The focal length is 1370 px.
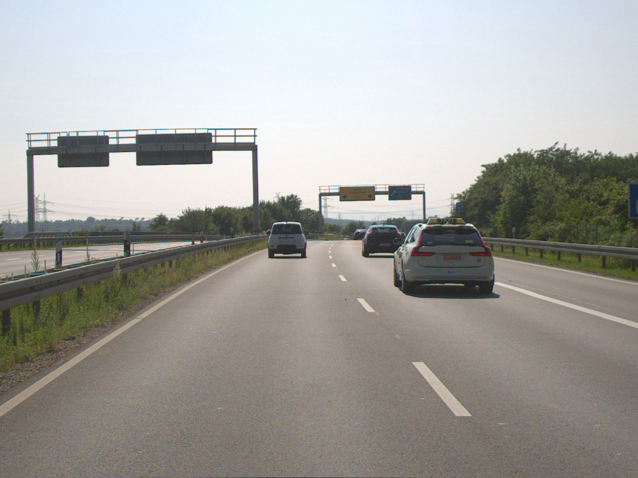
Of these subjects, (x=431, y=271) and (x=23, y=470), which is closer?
(x=23, y=470)

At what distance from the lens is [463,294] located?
89.2 feet

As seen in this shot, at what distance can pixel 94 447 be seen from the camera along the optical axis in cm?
899

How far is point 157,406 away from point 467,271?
16.1 m

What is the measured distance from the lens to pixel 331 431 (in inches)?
383

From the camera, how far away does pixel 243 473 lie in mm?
8199

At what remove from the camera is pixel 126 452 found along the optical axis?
29.2 feet

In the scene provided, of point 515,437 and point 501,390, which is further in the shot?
point 501,390

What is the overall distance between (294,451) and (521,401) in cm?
314

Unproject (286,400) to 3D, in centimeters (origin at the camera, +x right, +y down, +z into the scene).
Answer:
(-27, 134, 1143)

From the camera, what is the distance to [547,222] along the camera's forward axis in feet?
212

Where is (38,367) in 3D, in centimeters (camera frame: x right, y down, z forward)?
(-289, 131, 1405)

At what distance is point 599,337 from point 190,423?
895 cm

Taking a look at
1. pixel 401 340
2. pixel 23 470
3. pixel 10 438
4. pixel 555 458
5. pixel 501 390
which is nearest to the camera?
pixel 23 470

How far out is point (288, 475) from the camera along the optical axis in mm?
8275

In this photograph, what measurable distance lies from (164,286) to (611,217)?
27.0 metres

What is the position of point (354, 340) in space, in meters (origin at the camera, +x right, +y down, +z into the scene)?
(0.44, 1.26, 17.11)

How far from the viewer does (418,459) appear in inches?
341

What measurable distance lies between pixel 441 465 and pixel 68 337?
8.11m

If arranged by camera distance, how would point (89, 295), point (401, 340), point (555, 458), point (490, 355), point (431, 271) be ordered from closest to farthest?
point (555, 458)
point (490, 355)
point (401, 340)
point (89, 295)
point (431, 271)

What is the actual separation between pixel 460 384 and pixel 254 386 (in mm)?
1925

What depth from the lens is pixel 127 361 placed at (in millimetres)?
14457

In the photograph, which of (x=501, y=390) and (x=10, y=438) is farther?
(x=501, y=390)
